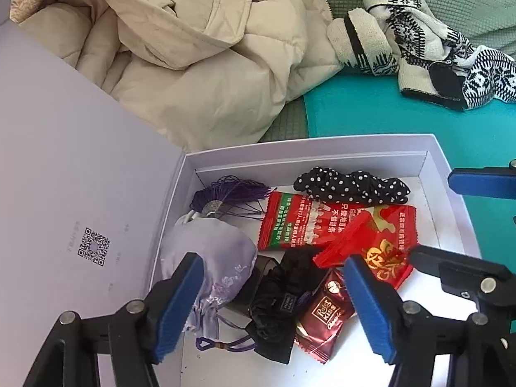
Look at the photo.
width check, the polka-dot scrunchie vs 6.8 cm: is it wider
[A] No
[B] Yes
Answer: [A] No
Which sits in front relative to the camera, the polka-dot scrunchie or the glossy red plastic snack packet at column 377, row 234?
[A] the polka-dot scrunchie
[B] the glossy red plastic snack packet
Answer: [B] the glossy red plastic snack packet
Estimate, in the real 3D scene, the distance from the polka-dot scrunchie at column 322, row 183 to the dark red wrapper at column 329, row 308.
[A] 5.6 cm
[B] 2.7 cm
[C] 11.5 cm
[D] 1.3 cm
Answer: [C] 11.5 cm
